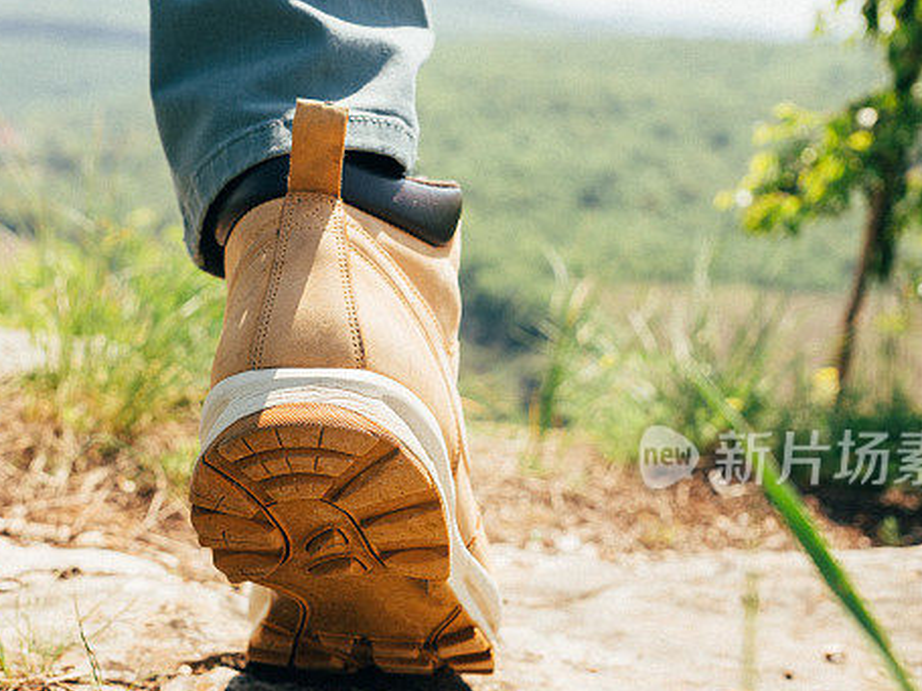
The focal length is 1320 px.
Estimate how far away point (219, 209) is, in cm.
59.4
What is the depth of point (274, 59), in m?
0.565
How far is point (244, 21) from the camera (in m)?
0.566
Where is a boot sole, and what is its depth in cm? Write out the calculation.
Position in the image: (341, 525)
Endpoints: (236, 375), (458, 671)
Apparent span = sqrt((458 - 236)^2 + (671 - 375)^2) = 370 px
Actual span ≈ 14.8 cm
Distance from the camera = focal length * actual span / apparent span = 1320 * 14.8 / 370 = 52.8 cm
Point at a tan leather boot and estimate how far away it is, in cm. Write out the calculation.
Position in the image: (341, 434)
Endpoints: (300, 102), (373, 665)
Apparent span = sqrt((373 - 300)^2 + (665 - 102)^2) = 568 px
Actual span ≈ 23.3 cm
Distance from the camera = focal length * actual span / apparent span = 1320 * 23.3 / 568 = 54.1 cm
